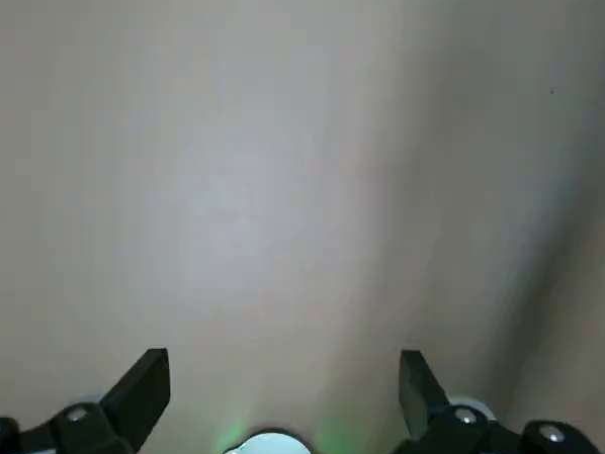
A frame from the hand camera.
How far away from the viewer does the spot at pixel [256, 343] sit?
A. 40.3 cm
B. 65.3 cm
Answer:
B.
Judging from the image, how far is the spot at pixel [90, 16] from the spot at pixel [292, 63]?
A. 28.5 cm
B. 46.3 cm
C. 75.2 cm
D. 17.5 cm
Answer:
A.
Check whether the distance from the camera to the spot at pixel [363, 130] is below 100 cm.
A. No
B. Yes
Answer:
B.
